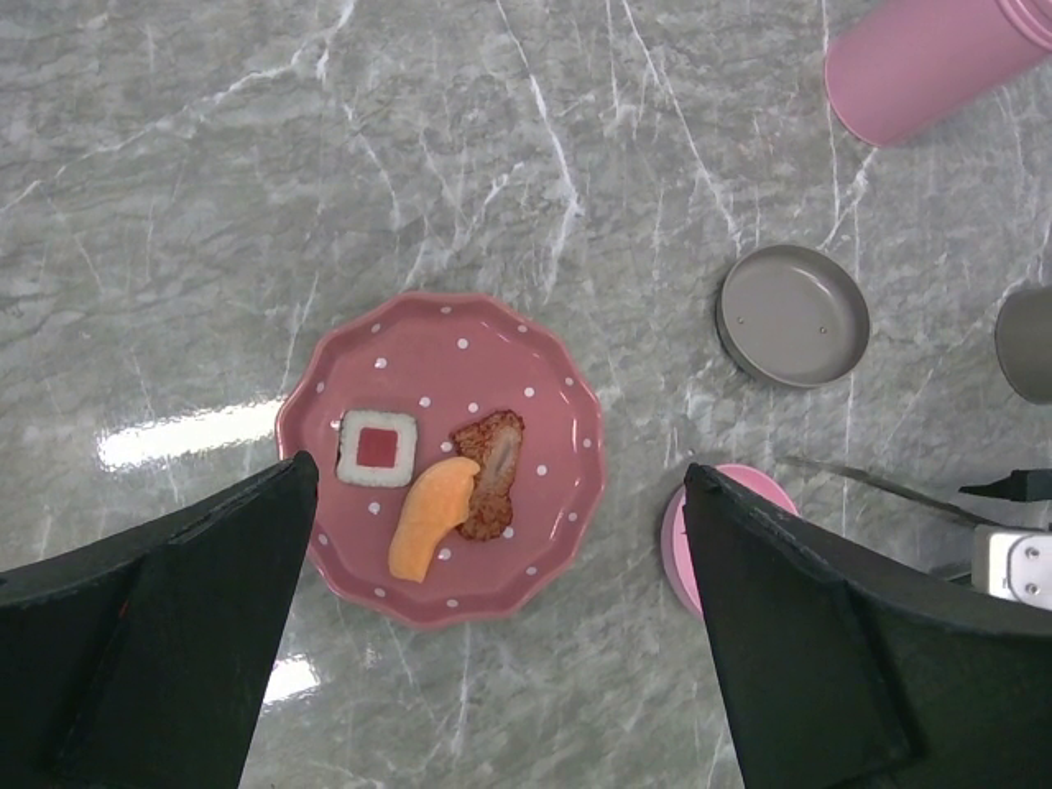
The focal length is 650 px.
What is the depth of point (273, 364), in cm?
37.4
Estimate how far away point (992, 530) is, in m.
0.373
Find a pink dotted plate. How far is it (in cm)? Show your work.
Pixel: (447, 360)
Endpoints: (402, 297), (491, 616)
Apparent span = sqrt((491 - 402)**2 + (616 - 297)**2) = 331 px
True span ~ 19.5 cm
Depth = focal length * true span / apparent span = 650 * 19.5 / 331 = 38.3 cm
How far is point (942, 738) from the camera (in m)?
0.060
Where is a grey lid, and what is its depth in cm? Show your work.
Pixel: (791, 313)
Endpoints: (720, 300), (868, 333)
Apparent span = sqrt((868 - 720)**2 + (333 - 300)**2) = 152 px
True span ~ 10.9 cm
Depth = focal length * true span / apparent span = 650 * 10.9 / 152 = 46.6 cm
